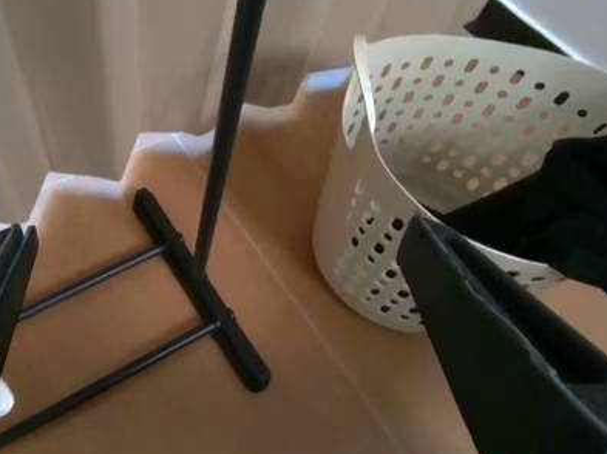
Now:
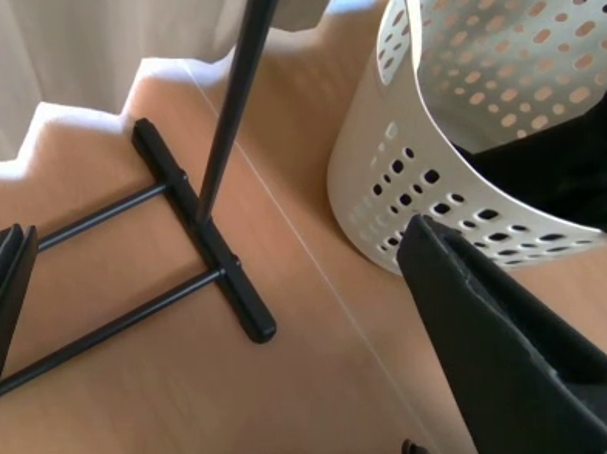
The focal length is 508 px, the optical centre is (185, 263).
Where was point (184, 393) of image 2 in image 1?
[183, 440]
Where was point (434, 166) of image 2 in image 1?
[398, 214]
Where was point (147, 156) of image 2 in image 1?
[147, 222]
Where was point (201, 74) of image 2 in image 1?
[191, 145]
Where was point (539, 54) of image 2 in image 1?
[489, 125]
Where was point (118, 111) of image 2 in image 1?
[118, 179]
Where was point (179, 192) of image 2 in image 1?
[177, 252]
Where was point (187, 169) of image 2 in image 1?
[184, 232]
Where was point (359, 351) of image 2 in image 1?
[350, 398]
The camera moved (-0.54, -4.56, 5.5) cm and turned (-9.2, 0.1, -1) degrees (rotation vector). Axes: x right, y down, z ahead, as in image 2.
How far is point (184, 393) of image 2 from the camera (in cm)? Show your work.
Same point in image 1: (183, 440)
Lens distortion: small
Without the rotation = (183, 440) rotated by (9.2, -0.1, 1) degrees = (180, 353)
Parallax in y = 353 - 393 = -40 px
Pixels from centre = 353 - 263 = 90 px
Depth = (focal length · move down - pixels from centre · move ahead) / parallax = (508 · (-4.56) - 90 · 5.5) / (-40) = (-2316.48 - 495) / (-40) = -2811.48 / (-40) = 70.3 cm
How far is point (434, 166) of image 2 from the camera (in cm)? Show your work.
Same point in image 1: (398, 214)
Lens distortion: small
Without the rotation = (398, 214) rotated by (9.2, -0.1, 1) degrees = (405, 134)
Parallax in y = 134 - 166 = -32 px
Pixels from centre = 134 - 263 = -129 px
Depth = (focal length · move down - pixels from centre · move ahead) / parallax = (508 · (-4.56) - (-129) · 5.5) / (-32) = (-2316.48 - (-709.5)) / (-32) = -1606.98 / (-32) = 50.2 cm
